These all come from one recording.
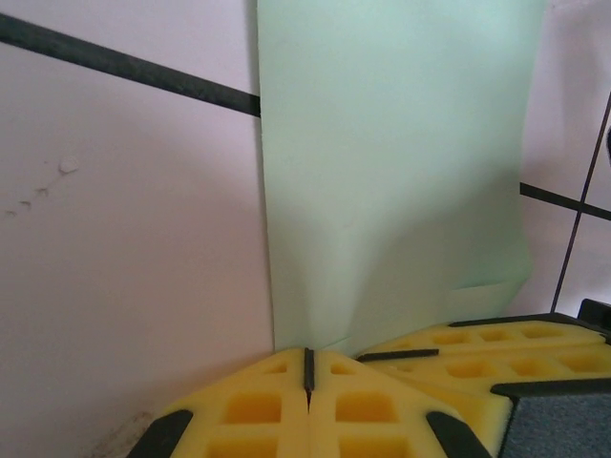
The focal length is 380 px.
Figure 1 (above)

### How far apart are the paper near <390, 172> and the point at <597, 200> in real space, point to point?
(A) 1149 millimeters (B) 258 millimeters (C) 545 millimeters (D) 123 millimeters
(D)

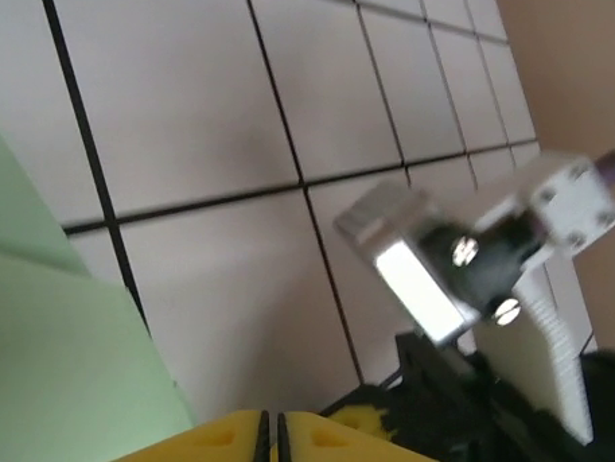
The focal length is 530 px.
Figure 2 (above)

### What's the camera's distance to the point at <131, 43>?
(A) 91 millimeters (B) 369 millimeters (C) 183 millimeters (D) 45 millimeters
(C)

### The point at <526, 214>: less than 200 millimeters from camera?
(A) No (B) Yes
(B)

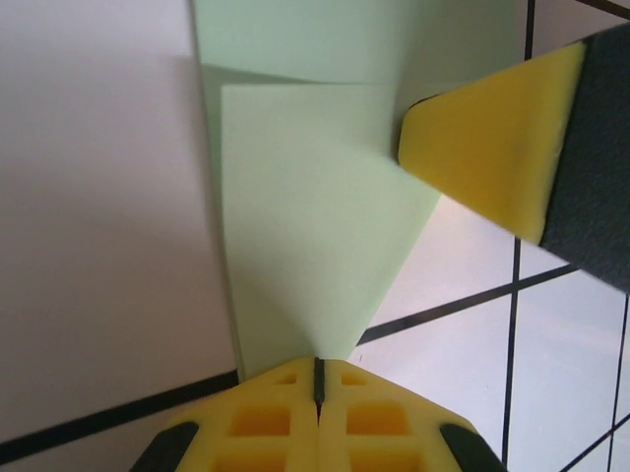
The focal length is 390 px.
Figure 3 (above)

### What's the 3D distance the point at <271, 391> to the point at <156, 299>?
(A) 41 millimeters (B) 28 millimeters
(B)

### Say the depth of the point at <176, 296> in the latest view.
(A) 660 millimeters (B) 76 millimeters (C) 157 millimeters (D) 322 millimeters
(B)

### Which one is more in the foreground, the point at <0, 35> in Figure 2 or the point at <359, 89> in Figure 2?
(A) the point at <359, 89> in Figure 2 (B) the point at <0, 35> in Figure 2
(B)

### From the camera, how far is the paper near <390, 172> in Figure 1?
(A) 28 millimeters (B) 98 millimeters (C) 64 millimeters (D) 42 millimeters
(B)

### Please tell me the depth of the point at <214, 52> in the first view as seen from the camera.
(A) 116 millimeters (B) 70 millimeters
(B)

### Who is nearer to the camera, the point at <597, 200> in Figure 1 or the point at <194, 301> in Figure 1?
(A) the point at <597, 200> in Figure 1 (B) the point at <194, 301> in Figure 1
(B)

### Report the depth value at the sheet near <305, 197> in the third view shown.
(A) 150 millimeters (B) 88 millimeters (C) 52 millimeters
(B)

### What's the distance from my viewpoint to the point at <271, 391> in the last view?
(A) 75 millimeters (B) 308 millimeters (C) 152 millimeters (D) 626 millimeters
(A)

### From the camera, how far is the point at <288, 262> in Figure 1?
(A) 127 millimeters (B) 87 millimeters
(B)

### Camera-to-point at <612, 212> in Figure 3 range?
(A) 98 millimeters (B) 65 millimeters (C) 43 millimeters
(B)

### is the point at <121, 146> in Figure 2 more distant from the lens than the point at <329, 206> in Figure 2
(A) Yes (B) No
(B)

